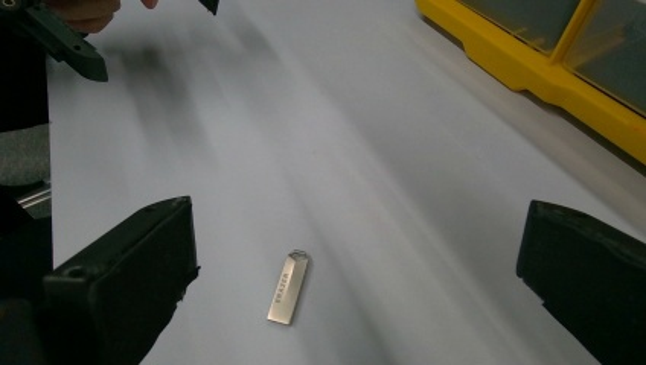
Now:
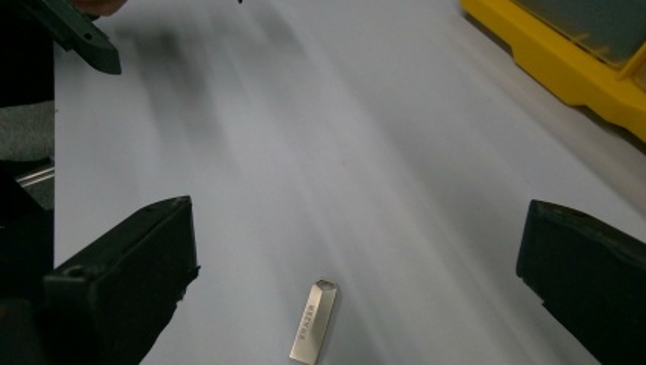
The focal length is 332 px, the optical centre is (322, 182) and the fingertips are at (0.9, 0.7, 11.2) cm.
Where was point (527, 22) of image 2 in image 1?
[474, 20]
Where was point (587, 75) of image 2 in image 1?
[525, 62]
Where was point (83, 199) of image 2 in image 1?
[78, 201]
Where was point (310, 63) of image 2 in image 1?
[283, 68]
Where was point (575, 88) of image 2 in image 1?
[517, 76]
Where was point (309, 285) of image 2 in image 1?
[284, 259]
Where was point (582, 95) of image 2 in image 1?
[523, 80]
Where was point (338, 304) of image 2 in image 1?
[311, 273]
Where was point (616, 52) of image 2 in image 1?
[549, 42]
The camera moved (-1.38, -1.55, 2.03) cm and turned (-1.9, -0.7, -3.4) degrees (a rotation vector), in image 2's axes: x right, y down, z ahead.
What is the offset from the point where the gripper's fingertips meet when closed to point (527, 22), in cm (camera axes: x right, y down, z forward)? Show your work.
Same point in image 1: (474, 20)
Lens distortion: small
Corrected for the turn = (474, 20) rotated by (1.9, 0.7, 3.4) degrees = (491, 15)
Shift in x = 491 − 527 = -36 px
Pixels from centre = 491 − 322 = 169 px
Depth = (focal length × move right − pixels from centre × move ahead) / shift = (332 × (-1.38) − 169 × 2.03) / (-36) = (-458.16 − 343.07) / (-36) = -801.23 / (-36) = 22.3 cm
Right of the camera ≈ 14.0 cm
Down from the camera ≈ -10.9 cm
Offset = (right, down, depth) − fingertips = (14.0, -10.9, 22.3) − (0.9, 0.7, 11.2) = (13.1, -11.6, 11.1) cm
Between the fingers? no
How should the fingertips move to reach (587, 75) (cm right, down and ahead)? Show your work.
Same point in image 1: (525, 62)
Lens distortion: small
Corrected for the turn = (525, 62) rotated by (1.9, 0.7, 3.4) degrees = (540, 61)
Shift in x = 540 − 587 = -47 px
Pixels from centre = 540 − 322 = 218 px
Depth = (focal length × move right − pixels from centre × move ahead) / shift = (332 × (-1.38) − 218 × 2.03) / (-47) = (-458.16 − 442.54) / (-47) = -900.7 / (-47) = 19.2 cm
Right of the camera ≈ 15.5 cm
Down from the camera ≈ -6.3 cm
Offset = (right, down, depth) − fingertips = (15.5, -6.3, 19.2) − (0.9, 0.7, 11.2) = (14.6, -7.0, 8.0) cm
Between the fingers? no
